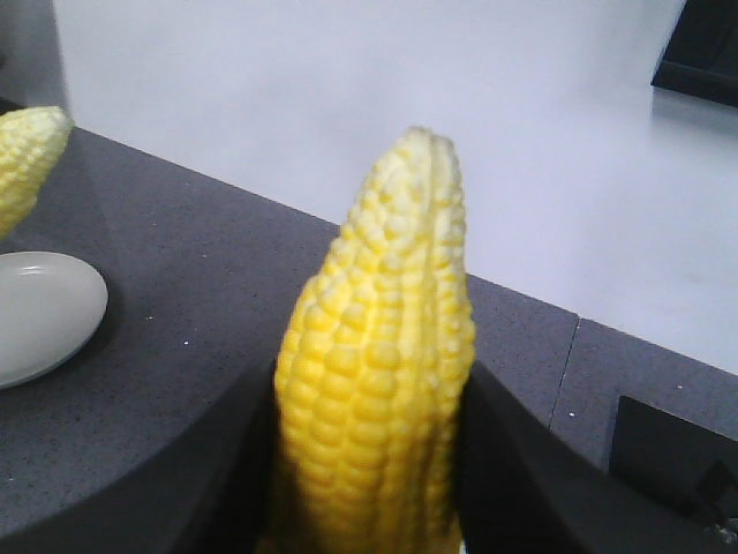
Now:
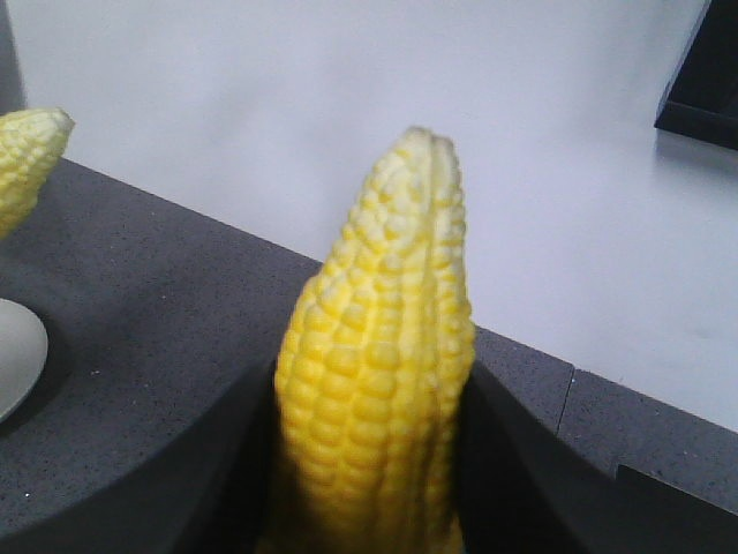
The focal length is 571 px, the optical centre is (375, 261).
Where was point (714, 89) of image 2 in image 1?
[702, 49]
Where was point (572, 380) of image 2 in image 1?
[577, 327]
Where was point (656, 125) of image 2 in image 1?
[652, 83]
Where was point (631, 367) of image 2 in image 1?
[630, 314]
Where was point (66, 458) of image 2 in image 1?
[129, 387]
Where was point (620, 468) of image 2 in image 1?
[622, 398]
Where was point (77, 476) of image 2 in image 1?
[141, 401]
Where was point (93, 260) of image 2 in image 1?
[137, 224]
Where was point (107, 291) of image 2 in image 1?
[152, 250]
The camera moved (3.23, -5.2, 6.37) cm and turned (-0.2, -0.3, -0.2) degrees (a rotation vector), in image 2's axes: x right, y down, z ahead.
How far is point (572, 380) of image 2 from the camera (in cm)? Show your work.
Match in image 1: (577, 327)
Lens distortion: small
Corrected for the turn = (577, 327) rotated by (0.2, 0.3, 0.2) degrees = (580, 326)
Parallax in y = 326 - 380 = -54 px
Pixels from centre = 326 - 261 = 65 px
Depth = (focal length × move down - pixels from centre × move ahead) / parallax = (571 × (-5.2) - 65 × 6.37) / (-54) = (-2969.2 - 414.05) / (-54) = -3383.25 / (-54) = 62.7 cm
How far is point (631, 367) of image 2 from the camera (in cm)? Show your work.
Match in image 1: (630, 314)
Lens distortion: small
Corrected for the turn = (630, 314) rotated by (0.2, 0.3, 0.2) degrees = (633, 313)
Parallax in y = 313 - 367 = -54 px
Pixels from centre = 313 - 261 = 52 px
Depth = (focal length × move down - pixels from centre × move ahead) / parallax = (571 × (-5.2) - 52 × 6.37) / (-54) = (-2969.2 - 331.24) / (-54) = -3300.44 / (-54) = 61.1 cm
